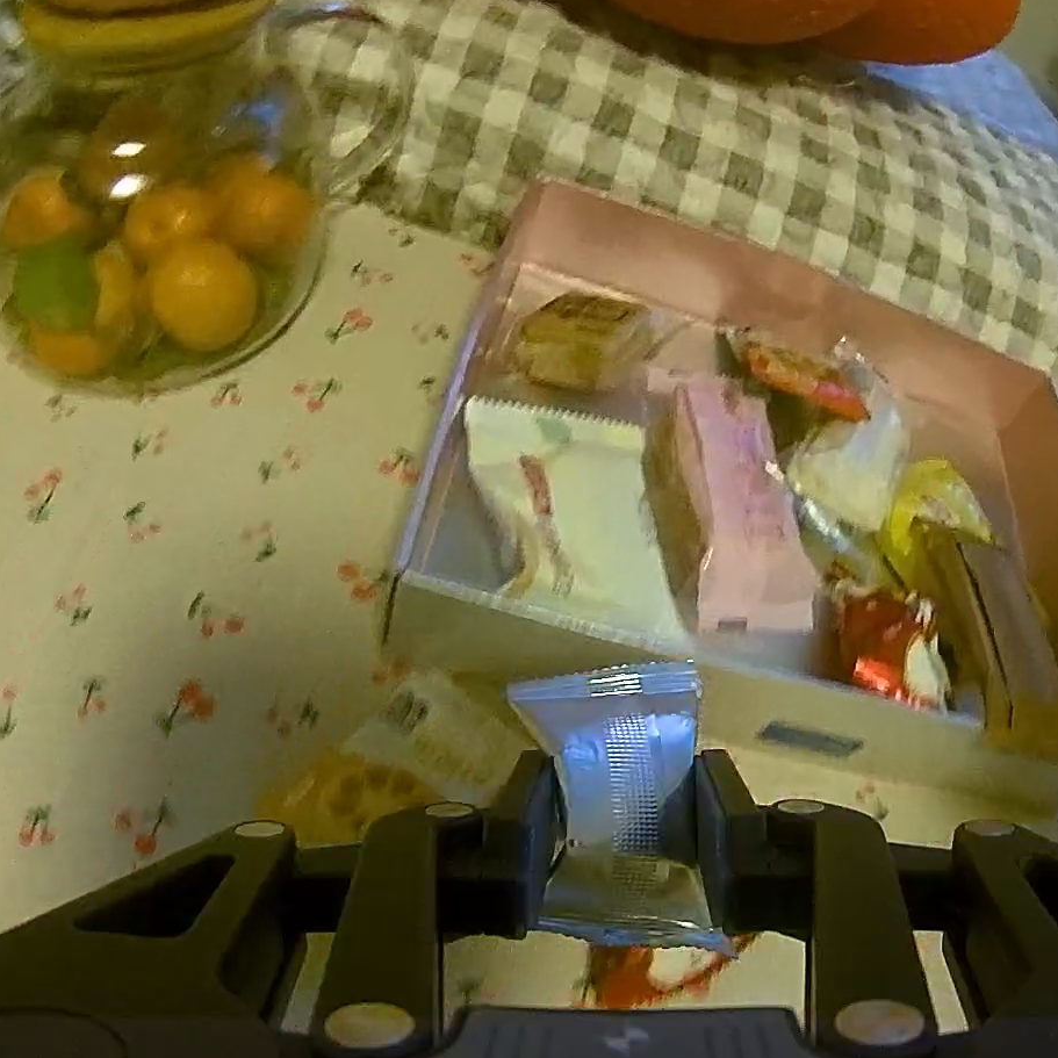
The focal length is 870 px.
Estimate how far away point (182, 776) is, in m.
0.206
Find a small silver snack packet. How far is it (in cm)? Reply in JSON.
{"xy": [639, 817], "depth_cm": 13.9}
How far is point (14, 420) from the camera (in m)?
0.240
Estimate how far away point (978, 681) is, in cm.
25.0
